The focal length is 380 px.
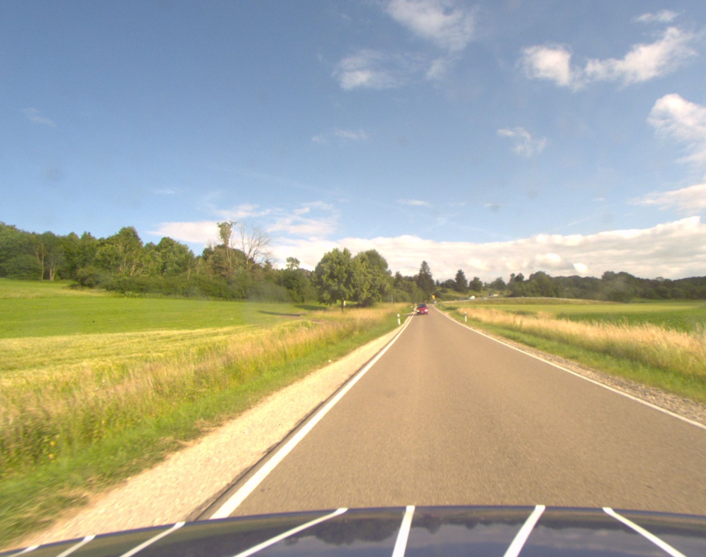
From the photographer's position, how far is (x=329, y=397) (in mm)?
8059

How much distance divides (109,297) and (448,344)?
7429 cm

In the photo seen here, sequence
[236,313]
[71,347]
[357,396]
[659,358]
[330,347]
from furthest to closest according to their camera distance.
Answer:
1. [236,313]
2. [71,347]
3. [330,347]
4. [659,358]
5. [357,396]

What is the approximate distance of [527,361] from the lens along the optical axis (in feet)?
35.5

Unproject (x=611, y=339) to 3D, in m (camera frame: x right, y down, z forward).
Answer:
(7.90, 1.81, 10.53)

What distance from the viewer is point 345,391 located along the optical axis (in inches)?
316

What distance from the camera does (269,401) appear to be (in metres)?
8.00

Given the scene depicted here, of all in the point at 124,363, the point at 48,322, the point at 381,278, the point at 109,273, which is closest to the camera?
the point at 124,363

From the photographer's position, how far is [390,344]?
1867cm

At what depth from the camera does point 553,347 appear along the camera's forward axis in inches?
497

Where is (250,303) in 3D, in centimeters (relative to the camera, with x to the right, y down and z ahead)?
(-1929, 505, 7968)

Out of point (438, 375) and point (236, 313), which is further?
point (236, 313)

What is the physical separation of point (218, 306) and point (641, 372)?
2570 inches

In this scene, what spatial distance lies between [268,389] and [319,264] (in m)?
51.8

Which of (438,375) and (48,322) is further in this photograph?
(48,322)

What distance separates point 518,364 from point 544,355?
7.42ft

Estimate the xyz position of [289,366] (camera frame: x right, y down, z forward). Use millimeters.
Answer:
(-2033, 2992, 13273)

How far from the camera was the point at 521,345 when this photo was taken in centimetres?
1508

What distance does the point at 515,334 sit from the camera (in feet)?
66.3

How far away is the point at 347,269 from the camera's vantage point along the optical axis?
5699cm

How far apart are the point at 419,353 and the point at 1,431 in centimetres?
1096

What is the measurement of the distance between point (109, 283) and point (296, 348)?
251 ft

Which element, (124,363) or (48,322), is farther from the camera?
(48,322)
